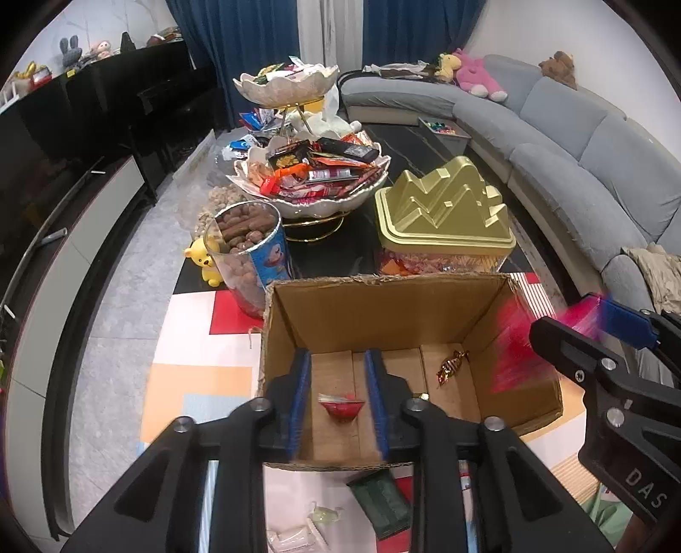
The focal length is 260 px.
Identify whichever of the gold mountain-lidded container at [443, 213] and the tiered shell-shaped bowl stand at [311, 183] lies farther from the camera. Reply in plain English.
I think the tiered shell-shaped bowl stand.
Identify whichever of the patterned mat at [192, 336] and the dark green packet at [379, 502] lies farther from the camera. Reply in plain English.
I think the patterned mat.
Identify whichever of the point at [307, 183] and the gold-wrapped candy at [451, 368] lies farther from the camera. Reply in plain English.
I think the point at [307, 183].
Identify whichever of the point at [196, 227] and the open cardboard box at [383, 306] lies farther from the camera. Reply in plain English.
I think the point at [196, 227].
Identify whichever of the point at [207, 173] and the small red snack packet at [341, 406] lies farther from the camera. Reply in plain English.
I think the point at [207, 173].
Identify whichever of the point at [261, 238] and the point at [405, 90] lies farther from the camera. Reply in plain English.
I think the point at [405, 90].
